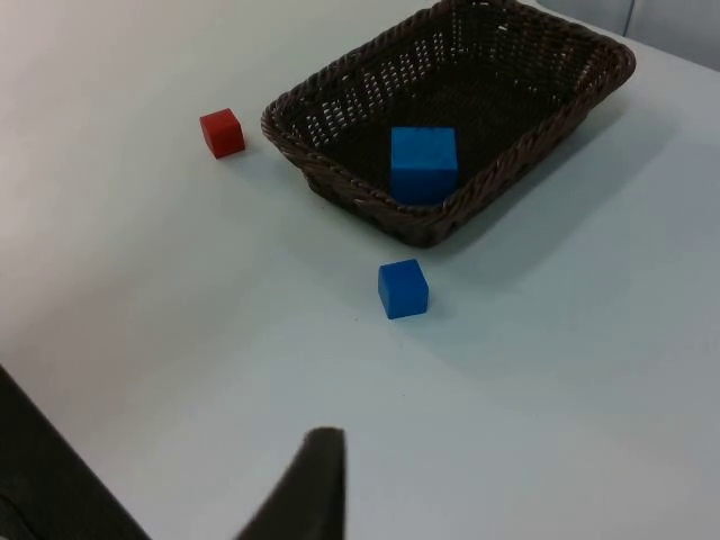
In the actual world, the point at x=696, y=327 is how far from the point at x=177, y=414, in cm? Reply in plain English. The point at x=696, y=327 and the point at x=177, y=414 sit about 36.1 cm from each other.
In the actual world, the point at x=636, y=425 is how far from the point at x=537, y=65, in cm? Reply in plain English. The point at x=636, y=425 and the point at x=537, y=65 sit about 37.0 cm from each other.
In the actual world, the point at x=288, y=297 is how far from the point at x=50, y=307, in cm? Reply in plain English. The point at x=288, y=297 and the point at x=50, y=307 sit about 17.7 cm from each other.
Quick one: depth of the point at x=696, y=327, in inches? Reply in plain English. The z-distance from the camera to the point at x=696, y=327 is 19.1 in.
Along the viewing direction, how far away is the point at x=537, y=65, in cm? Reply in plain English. The point at x=537, y=65 appears at a camera distance of 65.4 cm.
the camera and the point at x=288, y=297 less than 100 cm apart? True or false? True
